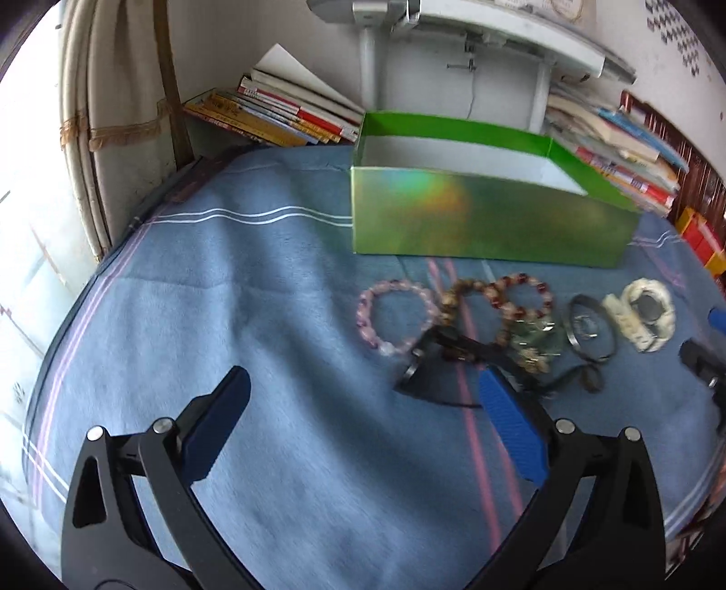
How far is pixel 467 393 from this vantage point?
138mm

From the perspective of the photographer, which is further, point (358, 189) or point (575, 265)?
point (575, 265)

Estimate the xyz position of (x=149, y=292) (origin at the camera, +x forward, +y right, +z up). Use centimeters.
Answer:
(19.2, -18.6, -0.3)

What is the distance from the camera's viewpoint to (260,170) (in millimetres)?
340

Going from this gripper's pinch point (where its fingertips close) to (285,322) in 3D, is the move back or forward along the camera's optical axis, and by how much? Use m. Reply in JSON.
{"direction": "forward", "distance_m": 0.041}

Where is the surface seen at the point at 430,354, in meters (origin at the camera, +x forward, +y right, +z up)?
(0.156, 0.040, -0.038)

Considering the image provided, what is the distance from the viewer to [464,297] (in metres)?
0.186

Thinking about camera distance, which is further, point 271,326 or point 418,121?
point 418,121

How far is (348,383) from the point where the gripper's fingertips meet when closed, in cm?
2.2

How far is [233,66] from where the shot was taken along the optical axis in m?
0.382

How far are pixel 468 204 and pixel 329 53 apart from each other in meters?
0.463

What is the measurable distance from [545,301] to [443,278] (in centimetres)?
8.2

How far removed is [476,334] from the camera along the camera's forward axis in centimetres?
16.4

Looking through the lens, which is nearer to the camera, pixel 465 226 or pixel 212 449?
pixel 212 449

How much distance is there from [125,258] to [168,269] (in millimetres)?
91

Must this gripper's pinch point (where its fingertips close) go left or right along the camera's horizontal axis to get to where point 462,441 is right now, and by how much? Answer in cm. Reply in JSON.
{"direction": "right", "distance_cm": 5.0}

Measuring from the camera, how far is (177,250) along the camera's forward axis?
9.01 inches

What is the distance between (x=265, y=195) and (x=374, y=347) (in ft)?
0.730

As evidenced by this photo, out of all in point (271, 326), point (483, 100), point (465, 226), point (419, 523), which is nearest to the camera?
point (419, 523)

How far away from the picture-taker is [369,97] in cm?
41.3

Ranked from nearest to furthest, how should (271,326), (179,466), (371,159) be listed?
(179,466) → (271,326) → (371,159)

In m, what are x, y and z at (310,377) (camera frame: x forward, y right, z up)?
(0.146, -0.028, -0.049)

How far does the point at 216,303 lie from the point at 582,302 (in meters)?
0.284

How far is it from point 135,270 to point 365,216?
23.3 centimetres

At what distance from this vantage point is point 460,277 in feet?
0.656

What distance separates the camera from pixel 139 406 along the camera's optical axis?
124 mm

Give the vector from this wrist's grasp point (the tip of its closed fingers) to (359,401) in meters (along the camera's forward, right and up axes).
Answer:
(0.007, -0.002, -0.024)
